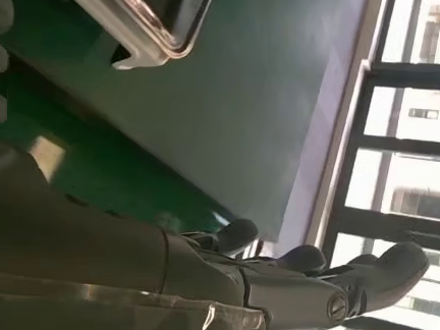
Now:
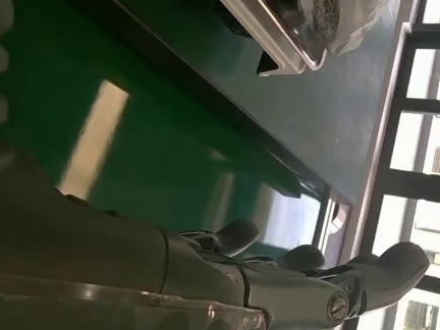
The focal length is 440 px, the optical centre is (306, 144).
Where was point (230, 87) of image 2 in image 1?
[90, 84]
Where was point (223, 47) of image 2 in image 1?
[78, 33]
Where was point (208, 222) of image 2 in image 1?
hidden
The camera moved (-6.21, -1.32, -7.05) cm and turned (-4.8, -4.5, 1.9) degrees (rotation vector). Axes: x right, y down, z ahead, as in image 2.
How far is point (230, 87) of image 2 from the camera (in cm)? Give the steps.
Same point in image 1: (90, 84)
Lens distortion: small
Without the rotation = (90, 84) rotated by (4.8, 4.5, -1.9) degrees = (126, 55)
Parallax in x = 126 - 230 = -104 px
Pixels from centre = 126 - 306 = -180 px
Depth = (focal length * move right - pixels from centre * move ahead) / parallax = (440 * (-6.21) - (-180) * (-7.05)) / (-104) = (-2732.4 - 1269) / (-104) = -4001.4 / (-104) = 38.5 cm
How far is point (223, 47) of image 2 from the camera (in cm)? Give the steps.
Same point in image 1: (78, 33)
Lens distortion: small
Without the rotation = (78, 33) rotated by (4.8, 4.5, -1.9) degrees = (111, 5)
Parallax in x = 111 - 223 = -112 px
Pixels from centre = 111 - 306 = -195 px
Depth = (focal length * move right - pixels from centre * move ahead) / parallax = (440 * (-6.21) - (-195) * (-7.05)) / (-112) = (-2732.4 - 1374.75) / (-112) = -4107.15 / (-112) = 36.7 cm
